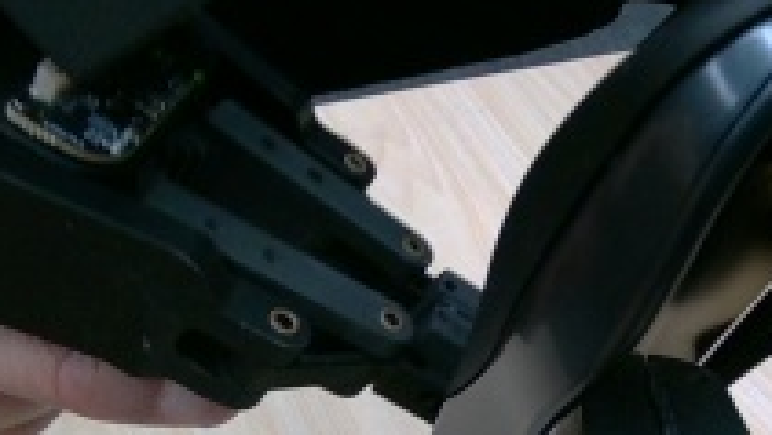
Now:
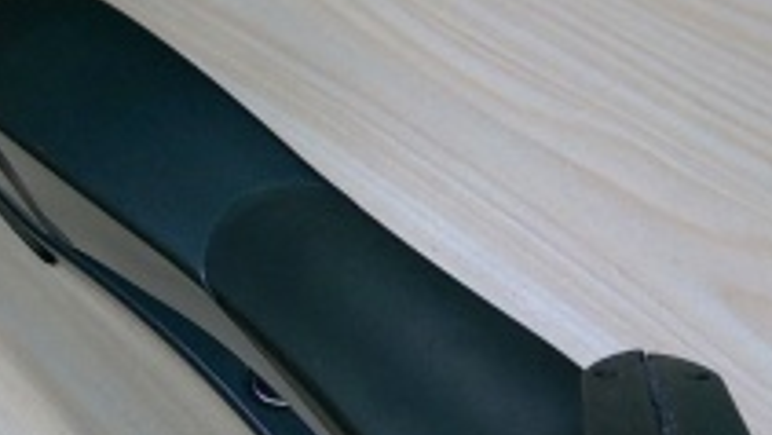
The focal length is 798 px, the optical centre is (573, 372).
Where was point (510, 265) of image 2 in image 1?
out of view
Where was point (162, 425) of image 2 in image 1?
out of view
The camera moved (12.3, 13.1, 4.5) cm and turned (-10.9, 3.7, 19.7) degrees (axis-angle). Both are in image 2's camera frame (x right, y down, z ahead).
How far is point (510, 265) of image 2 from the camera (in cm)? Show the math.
Match in image 1: out of view, so can't triangulate
Depth: about 22.3 cm
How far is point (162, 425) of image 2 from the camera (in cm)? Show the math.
Match in image 1: out of view, so can't triangulate
Depth: about 19.6 cm
